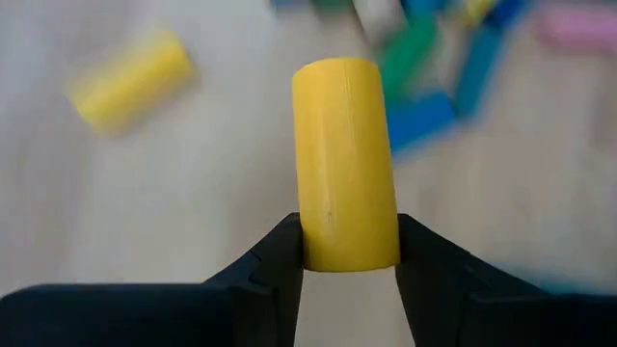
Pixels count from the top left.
To grasp the yellow block near (343, 160), the gripper must open about 2.8 cm.
The yellow block near (343, 160) lies at roughly 8.7 cm from the camera.
The span of the yellow block near (343, 160) along its longest direction is 6.0 cm.
